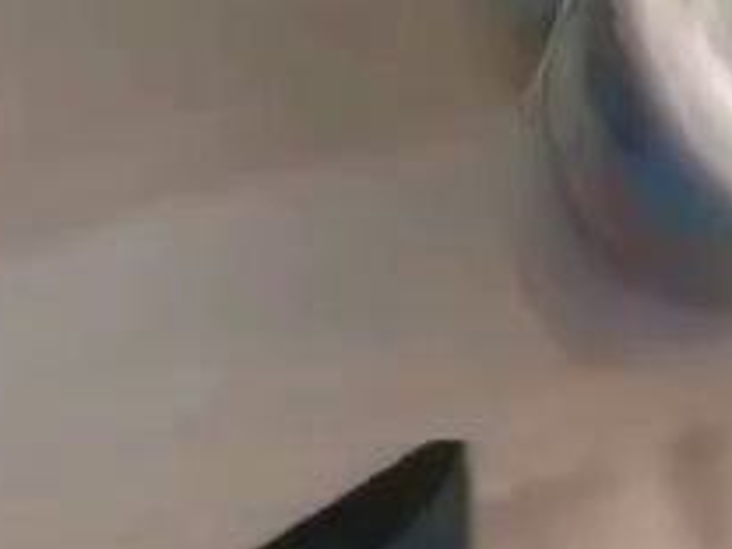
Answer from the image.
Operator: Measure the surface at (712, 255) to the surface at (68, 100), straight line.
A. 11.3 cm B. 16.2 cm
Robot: B.
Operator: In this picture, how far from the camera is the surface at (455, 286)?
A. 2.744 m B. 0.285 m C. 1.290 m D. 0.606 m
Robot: B.
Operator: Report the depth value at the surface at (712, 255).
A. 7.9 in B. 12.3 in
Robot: A.
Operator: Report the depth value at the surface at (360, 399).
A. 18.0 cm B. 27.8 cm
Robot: B.
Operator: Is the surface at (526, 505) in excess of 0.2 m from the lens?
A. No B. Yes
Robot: B.
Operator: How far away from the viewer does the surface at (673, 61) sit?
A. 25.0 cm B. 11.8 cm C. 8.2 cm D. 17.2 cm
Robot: D.
